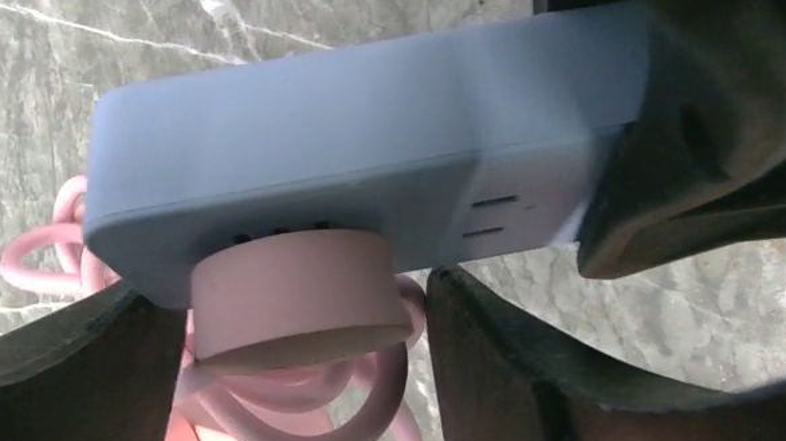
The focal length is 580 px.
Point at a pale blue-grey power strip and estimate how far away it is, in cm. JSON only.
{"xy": [423, 138], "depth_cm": 8.5}
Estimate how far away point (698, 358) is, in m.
0.24
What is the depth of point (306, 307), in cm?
8.4
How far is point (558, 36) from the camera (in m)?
0.09
